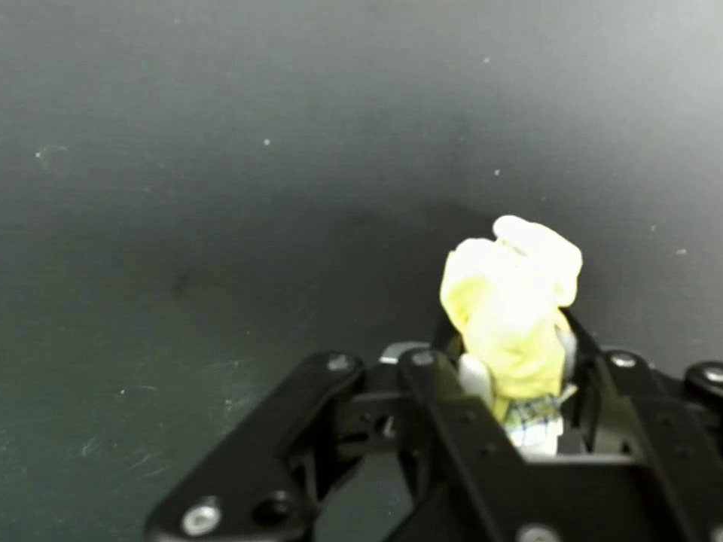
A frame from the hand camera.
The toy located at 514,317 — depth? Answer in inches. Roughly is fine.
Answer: ~5 inches
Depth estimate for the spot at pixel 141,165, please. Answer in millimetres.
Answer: ~165 millimetres
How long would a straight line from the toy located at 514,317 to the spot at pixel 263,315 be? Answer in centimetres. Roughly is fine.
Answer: ~8 centimetres
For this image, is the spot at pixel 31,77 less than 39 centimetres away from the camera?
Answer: yes
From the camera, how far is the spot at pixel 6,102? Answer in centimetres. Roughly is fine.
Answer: ~16 centimetres
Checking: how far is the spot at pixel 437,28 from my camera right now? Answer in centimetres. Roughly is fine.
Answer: ~14 centimetres
